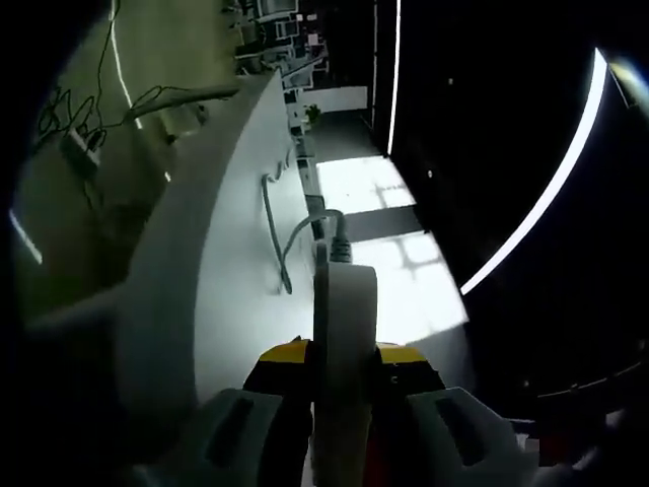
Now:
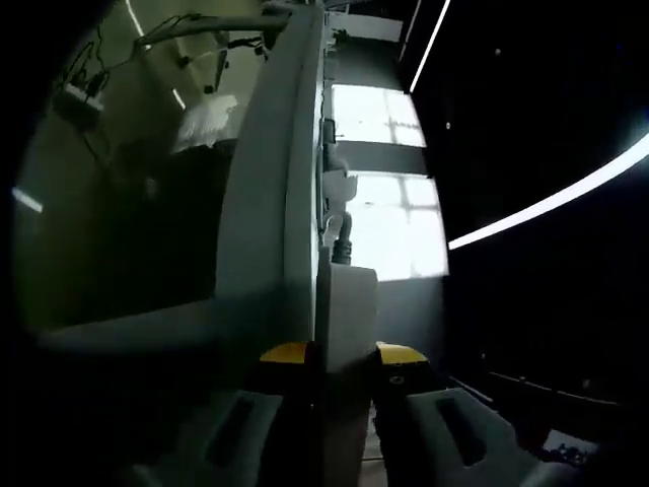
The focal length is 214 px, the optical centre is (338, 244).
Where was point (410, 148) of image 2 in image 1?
[400, 209]
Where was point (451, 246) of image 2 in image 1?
[464, 291]
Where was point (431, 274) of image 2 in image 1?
[450, 325]
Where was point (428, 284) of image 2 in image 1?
[449, 336]
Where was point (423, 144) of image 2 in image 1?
[412, 202]
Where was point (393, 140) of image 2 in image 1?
[383, 205]
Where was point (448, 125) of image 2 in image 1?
[430, 173]
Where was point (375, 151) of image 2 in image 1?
[368, 220]
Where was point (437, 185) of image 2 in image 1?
[435, 237]
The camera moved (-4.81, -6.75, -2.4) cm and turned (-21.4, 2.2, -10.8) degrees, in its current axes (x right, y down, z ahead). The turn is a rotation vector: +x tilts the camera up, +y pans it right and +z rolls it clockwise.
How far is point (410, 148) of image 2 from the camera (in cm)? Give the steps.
Match in image 1: (400, 209)
Lens distortion: too large to triangulate
Estimated depth: about 348.4 cm
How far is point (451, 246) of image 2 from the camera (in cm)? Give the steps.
Match in image 1: (464, 291)
Lens distortion: too large to triangulate
Estimated depth: about 279.4 cm
